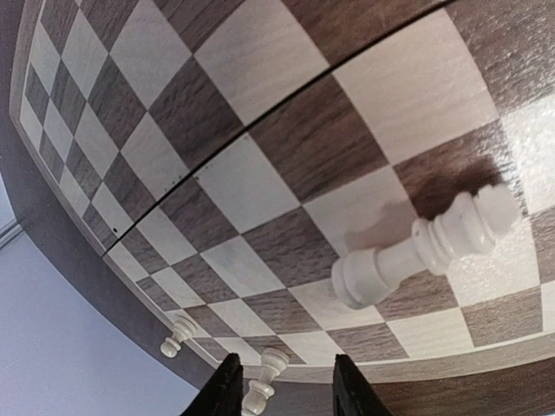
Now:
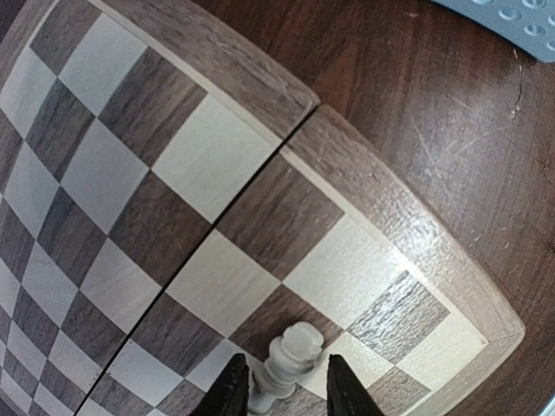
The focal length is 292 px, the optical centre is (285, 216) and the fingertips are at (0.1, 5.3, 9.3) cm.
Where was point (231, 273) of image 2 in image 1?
[441, 77]
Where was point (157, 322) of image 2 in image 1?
[299, 116]
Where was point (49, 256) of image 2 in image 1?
[161, 11]
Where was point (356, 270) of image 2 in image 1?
out of view
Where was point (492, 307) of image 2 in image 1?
out of view
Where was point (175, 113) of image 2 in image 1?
out of view
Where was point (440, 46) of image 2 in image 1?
out of view
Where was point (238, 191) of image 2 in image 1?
out of view
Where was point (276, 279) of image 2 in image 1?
[494, 111]
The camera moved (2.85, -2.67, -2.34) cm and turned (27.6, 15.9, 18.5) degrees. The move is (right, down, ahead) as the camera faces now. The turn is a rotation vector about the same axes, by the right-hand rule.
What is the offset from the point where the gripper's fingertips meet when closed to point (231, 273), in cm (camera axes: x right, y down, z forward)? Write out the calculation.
In image 1: (441, 77)
Lens distortion: too large to triangulate
Estimated depth ~ 9.4 cm
Right of the camera = (x - centre x) * depth / focal length = (231 - 285) * 9.4 / 292 = -1.7 cm
Down from the camera = (y - centre y) * depth / focal length = (273 - 216) * 9.4 / 292 = 1.8 cm
Offset = (right, down, depth) - fingertips = (-1.7, 1.8, 9.4) - (0.1, 5.3, 9.3) = (-1.8, -3.5, 0.1) cm
Between the fingers? no
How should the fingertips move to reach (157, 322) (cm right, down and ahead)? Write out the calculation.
In image 1: (299, 116)
Lens distortion: too large to triangulate
Estimated depth ~ 9.8 cm
Right of the camera ~ -4.8 cm
Down from the camera ~ 4.0 cm
Offset = (right, down, depth) - fingertips = (-4.8, 4.0, 9.8) - (0.1, 5.3, 9.3) = (-4.9, -1.3, 0.5) cm
Between the fingers? maybe
